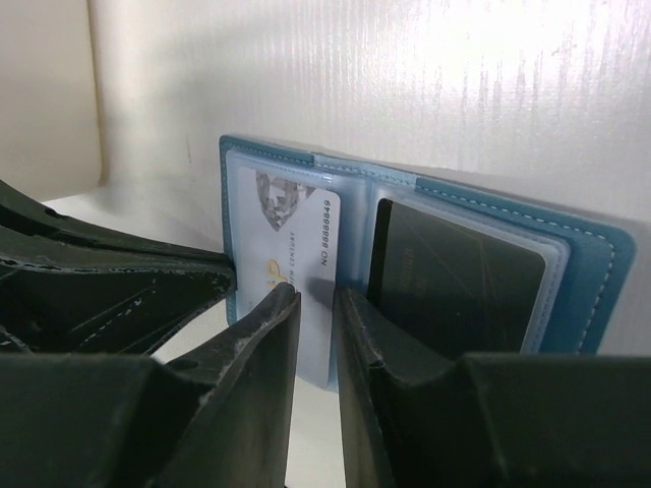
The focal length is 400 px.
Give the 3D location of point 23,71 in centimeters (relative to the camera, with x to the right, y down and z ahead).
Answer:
(-15.4, -8.7, 20.3)

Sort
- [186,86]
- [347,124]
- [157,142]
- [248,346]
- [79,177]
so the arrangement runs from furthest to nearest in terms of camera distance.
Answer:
[79,177] → [157,142] → [186,86] → [347,124] → [248,346]

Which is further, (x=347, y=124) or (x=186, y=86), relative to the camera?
(x=186, y=86)

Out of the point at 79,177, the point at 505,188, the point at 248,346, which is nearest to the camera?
the point at 248,346

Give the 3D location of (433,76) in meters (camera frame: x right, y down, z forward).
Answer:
(0.032, -0.048, 0.116)

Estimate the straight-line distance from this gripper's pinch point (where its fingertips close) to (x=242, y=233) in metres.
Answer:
0.044

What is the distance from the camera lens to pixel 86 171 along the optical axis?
9.90 inches

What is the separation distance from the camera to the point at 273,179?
5.88 inches

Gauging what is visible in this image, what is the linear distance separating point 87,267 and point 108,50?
0.145m

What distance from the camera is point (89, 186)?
25.9 cm

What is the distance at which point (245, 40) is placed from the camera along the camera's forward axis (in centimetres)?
15.8

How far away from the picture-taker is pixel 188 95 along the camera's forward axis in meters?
0.190

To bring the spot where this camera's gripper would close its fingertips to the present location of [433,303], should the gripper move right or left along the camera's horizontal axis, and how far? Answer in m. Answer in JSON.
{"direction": "right", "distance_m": 0.035}

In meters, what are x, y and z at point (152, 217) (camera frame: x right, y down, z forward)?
(-0.104, -0.015, 0.242)

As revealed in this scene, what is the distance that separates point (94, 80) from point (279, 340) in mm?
227

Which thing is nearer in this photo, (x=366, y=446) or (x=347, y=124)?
(x=366, y=446)

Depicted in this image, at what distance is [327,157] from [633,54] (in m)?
0.089

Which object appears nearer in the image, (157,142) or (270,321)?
(270,321)

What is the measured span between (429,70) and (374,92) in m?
0.019

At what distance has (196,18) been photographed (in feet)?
0.565

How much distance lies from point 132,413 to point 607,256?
0.104 m

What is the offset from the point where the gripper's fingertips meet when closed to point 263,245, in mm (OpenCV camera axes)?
(-22, -17, 14)

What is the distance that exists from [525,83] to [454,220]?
0.128 feet

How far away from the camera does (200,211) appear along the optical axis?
20.8 cm

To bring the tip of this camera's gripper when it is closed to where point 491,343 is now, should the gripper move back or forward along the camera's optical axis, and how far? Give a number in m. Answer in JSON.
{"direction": "back", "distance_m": 0.041}

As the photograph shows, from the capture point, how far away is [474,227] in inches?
4.16

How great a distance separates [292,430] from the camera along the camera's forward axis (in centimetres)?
20.8
